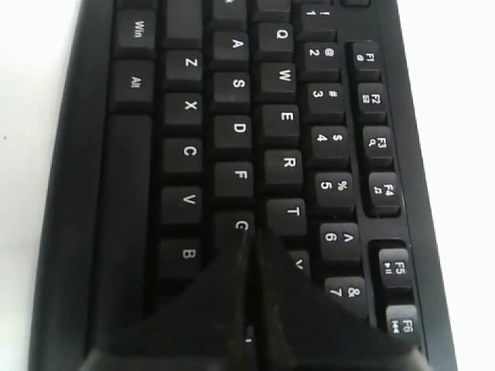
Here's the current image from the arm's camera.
Input: What's nearer the fingertips, the keyboard located at (220, 119) or the key located at (131, 88)?
Output: The keyboard
